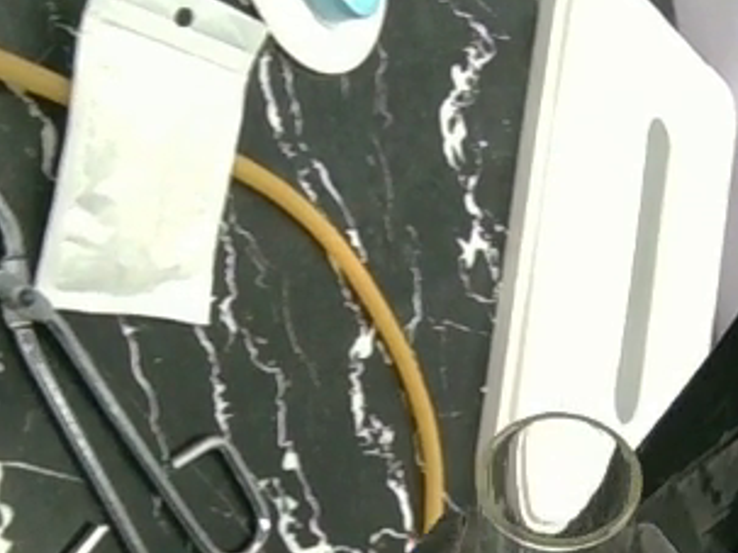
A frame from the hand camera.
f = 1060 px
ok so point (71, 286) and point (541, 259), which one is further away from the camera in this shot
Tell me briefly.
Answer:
That would be point (541, 259).
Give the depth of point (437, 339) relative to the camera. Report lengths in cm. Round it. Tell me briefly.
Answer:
Approximately 45 cm.
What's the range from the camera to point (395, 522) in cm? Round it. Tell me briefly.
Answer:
It's about 43 cm away.
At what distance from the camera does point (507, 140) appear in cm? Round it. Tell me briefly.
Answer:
Around 49 cm.
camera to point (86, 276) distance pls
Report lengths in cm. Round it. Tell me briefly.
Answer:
I'd estimate 32 cm.
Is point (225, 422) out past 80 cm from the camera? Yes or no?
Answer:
no
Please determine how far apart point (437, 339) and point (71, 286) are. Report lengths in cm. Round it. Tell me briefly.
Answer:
It comes to 18 cm.
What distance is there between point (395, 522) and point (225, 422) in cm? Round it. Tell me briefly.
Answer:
About 10 cm, straight-line.
